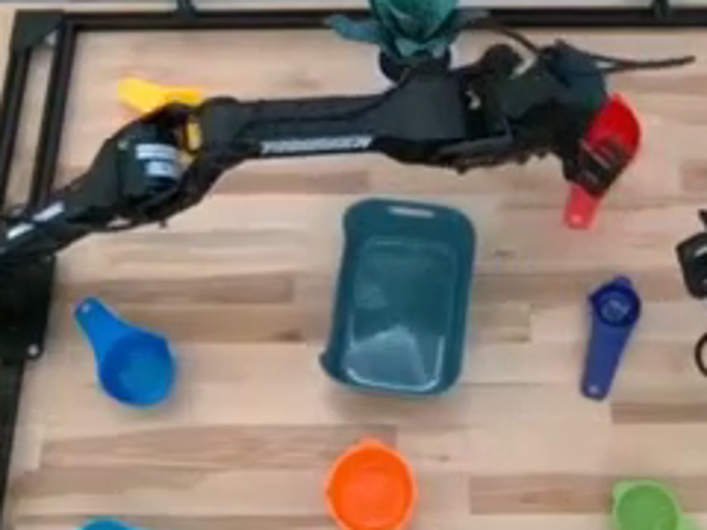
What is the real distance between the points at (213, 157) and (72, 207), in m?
0.172
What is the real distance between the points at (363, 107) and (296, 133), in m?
0.063
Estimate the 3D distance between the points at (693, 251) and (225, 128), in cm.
42.0
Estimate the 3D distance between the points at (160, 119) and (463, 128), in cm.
25.8
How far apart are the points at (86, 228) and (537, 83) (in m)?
0.419
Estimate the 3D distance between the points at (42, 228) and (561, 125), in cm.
47.4
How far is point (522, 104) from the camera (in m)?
0.798
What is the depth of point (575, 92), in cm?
79.3
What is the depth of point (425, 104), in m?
0.793
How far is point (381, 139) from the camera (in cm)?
78.3
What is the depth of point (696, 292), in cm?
84.0
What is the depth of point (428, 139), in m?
0.778
